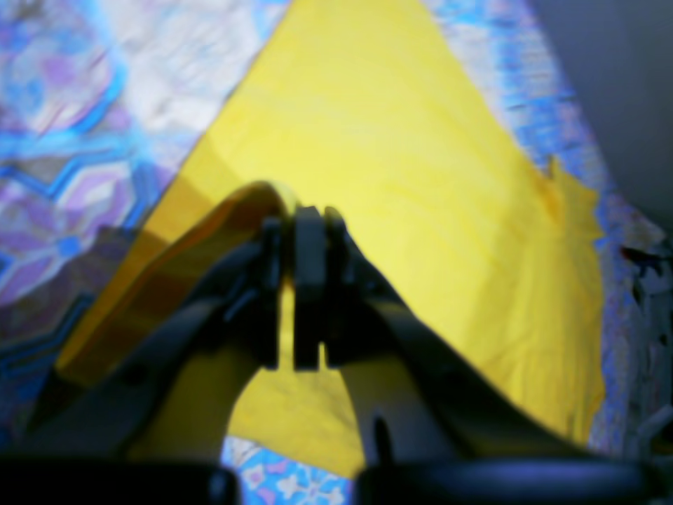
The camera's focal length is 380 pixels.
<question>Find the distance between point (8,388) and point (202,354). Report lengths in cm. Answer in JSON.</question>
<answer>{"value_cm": 12.3}</answer>
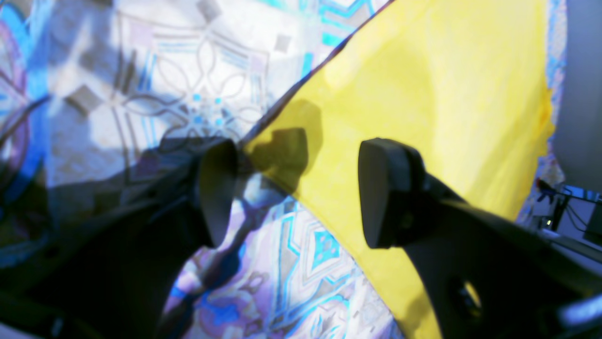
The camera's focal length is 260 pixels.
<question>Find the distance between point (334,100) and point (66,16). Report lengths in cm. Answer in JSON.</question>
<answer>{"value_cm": 11.4}</answer>
